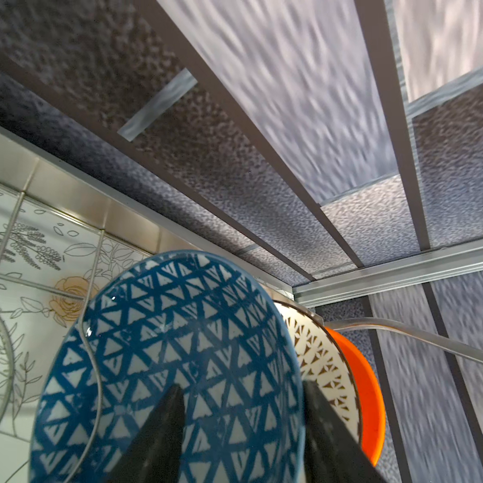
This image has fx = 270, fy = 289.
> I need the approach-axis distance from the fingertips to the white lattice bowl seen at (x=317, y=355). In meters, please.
0.064 meters.
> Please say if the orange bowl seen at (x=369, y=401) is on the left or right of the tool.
Right.
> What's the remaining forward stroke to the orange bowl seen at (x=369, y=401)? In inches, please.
2.6 inches.
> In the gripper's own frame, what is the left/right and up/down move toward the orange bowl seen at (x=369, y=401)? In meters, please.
Right 0.092 meters; down 0.094 meters.
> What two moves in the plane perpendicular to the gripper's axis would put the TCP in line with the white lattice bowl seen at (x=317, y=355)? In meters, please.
Right 0.049 meters; down 0.050 meters.
